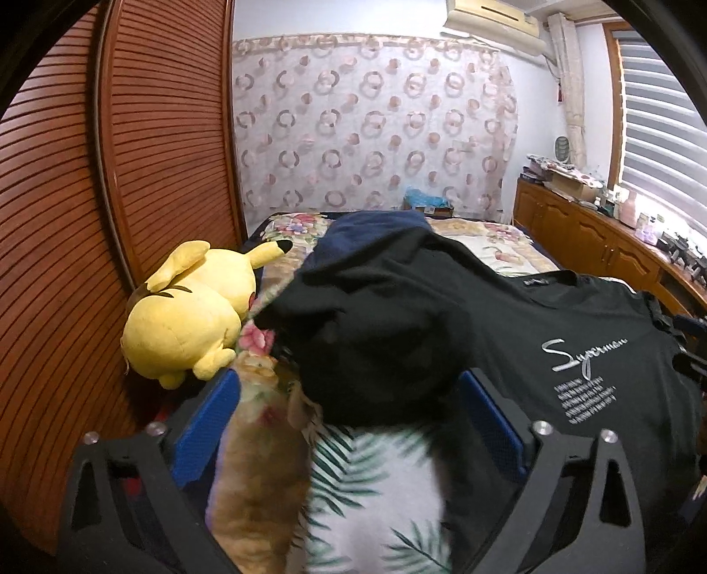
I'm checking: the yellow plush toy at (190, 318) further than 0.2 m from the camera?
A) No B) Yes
B

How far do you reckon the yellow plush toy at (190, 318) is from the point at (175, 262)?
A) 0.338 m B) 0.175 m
B

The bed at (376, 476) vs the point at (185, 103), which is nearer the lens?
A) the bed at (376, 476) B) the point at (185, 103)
A

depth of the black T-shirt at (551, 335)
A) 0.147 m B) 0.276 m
B

